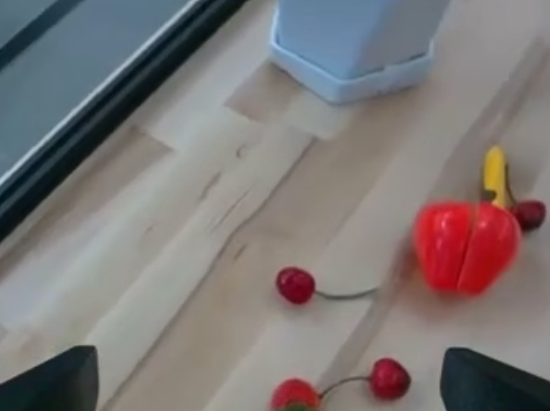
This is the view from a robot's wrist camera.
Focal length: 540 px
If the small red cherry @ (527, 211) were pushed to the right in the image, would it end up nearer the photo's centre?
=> No.
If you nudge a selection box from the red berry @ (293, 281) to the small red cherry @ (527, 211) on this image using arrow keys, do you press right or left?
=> Right.
